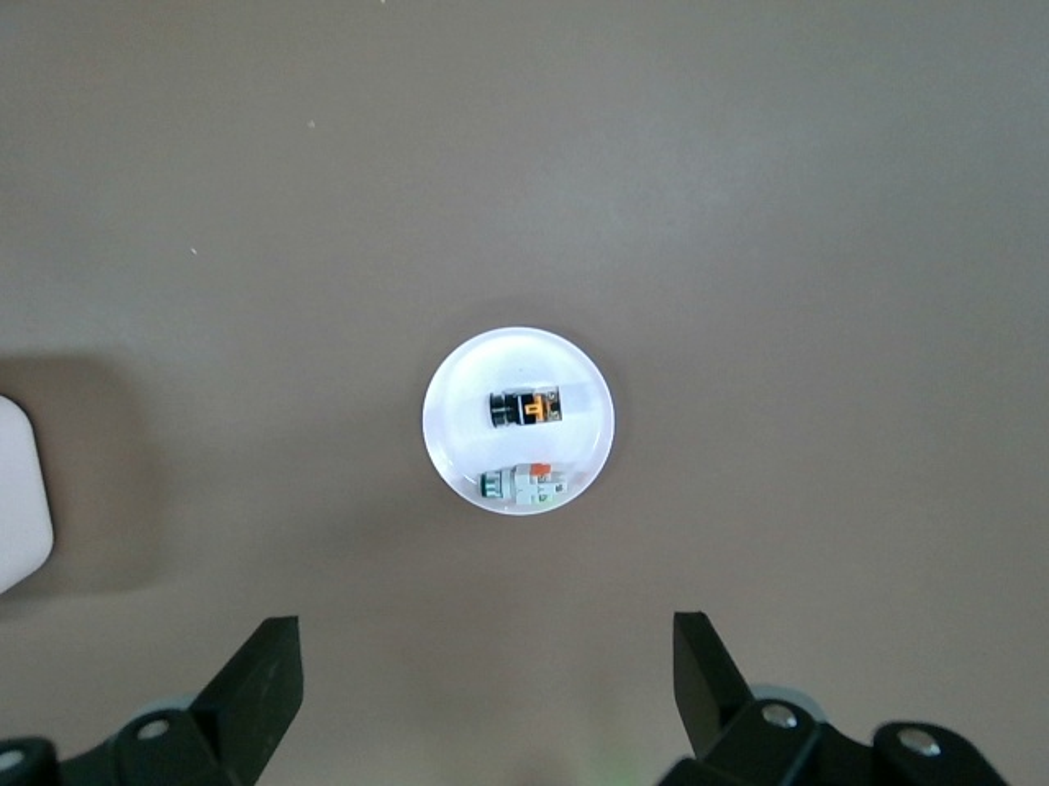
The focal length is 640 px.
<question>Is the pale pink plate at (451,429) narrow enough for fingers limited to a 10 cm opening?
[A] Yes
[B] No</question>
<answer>[B]</answer>
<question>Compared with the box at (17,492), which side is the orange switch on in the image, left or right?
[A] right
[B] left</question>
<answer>[A]</answer>
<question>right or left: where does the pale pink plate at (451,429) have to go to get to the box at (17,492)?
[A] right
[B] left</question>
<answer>[B]</answer>
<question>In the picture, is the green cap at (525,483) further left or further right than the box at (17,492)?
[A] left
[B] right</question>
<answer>[B]</answer>
